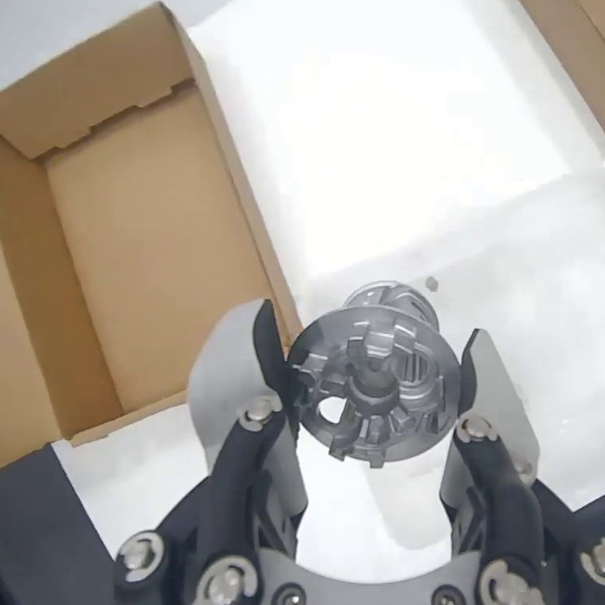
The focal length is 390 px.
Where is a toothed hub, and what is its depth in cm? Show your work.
Pixel: (379, 356)
Edge pixels: (339, 308), (411, 456)
Span in the image = sqrt((411 - 339)**2 + (456 - 308)**2) = 165 px
Actual span ~ 5.4 cm
Depth = focal length * actual span / span in the image = 390 * 5.4 / 165 = 12.8 cm
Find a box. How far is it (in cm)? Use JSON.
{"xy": [45, 264], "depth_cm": 36.3}
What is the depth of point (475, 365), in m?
0.111
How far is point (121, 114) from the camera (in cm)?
37.9
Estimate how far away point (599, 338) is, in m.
0.329
